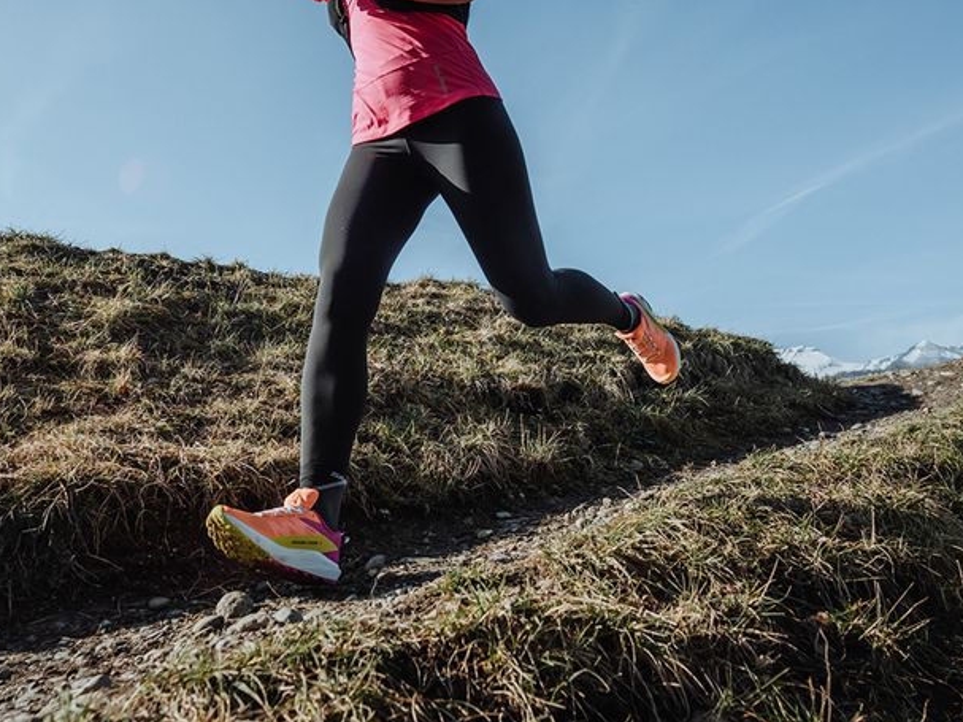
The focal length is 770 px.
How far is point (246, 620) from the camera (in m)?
2.592
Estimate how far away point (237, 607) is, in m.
2.852
